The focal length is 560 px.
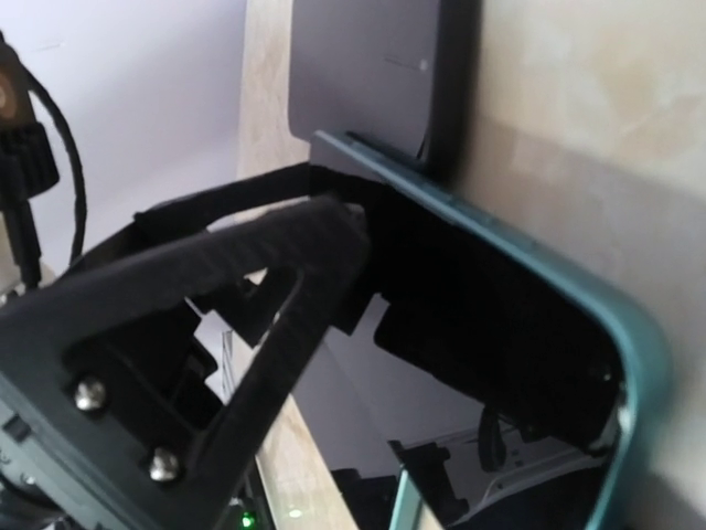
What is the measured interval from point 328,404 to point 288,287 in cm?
4.6

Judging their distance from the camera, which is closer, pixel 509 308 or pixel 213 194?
pixel 509 308

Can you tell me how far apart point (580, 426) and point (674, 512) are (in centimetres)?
2.2

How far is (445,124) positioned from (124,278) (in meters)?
0.08

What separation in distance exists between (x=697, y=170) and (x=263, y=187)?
0.492ft

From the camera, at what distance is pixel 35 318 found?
99 mm

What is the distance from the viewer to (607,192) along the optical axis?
0.09 metres

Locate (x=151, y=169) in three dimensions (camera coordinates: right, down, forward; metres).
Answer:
(-0.167, -0.082, 0.463)

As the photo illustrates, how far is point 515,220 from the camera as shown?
0.12 m

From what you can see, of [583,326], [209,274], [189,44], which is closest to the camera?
[583,326]

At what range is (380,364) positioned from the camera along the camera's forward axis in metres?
0.15

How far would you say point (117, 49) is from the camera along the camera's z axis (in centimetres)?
40.4

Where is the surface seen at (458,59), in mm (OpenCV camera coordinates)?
(25, -47, 122)

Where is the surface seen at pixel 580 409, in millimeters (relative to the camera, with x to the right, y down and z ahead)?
(36, 22, 82)

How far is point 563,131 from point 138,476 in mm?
108

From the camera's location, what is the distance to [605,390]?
7.8cm

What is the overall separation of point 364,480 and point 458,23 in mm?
139

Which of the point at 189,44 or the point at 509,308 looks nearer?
the point at 509,308

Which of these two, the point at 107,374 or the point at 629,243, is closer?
the point at 629,243

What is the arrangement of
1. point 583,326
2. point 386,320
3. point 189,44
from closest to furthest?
point 583,326
point 386,320
point 189,44

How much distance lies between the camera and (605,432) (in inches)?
3.06

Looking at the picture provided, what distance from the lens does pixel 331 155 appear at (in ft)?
0.55

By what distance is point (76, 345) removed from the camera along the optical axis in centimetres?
10.3
